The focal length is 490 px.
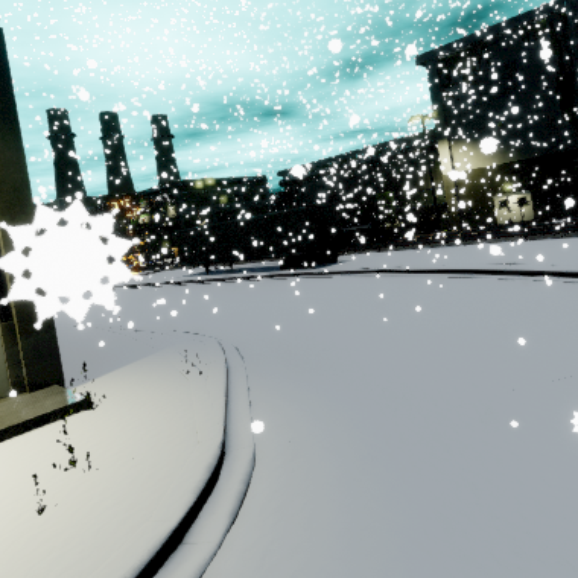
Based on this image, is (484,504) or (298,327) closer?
(484,504)

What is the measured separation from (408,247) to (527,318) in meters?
21.5

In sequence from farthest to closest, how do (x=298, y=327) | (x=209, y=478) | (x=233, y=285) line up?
(x=233, y=285) > (x=298, y=327) > (x=209, y=478)

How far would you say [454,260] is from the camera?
69.8 feet

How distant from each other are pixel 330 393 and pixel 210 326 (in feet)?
29.5

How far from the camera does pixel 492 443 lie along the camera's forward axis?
6062 mm

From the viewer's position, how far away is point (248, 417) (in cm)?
804

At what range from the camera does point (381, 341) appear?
448 inches

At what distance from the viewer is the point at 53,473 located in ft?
22.2

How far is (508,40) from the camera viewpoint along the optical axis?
35962 mm

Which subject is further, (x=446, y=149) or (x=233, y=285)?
(x=446, y=149)

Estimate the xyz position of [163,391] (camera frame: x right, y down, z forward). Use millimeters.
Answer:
(-2352, 1885, 9533)

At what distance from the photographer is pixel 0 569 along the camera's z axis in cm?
493

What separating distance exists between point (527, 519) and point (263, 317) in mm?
12732

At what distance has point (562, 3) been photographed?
32078 millimetres

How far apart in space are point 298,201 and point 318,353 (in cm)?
5960

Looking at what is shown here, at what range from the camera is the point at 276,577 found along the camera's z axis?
4.53 m

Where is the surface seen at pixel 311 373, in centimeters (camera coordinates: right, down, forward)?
(46, 164, 997)

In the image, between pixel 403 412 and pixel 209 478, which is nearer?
pixel 209 478

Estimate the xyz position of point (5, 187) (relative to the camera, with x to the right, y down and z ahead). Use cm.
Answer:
(-574, -209, 988)

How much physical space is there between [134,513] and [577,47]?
38594mm

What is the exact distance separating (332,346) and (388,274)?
10983 mm

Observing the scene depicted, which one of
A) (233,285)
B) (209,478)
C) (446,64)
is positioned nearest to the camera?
(209,478)
